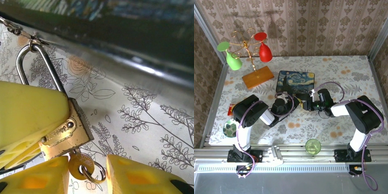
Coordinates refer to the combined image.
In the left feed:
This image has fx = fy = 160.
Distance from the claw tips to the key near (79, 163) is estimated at 0.8 cm.
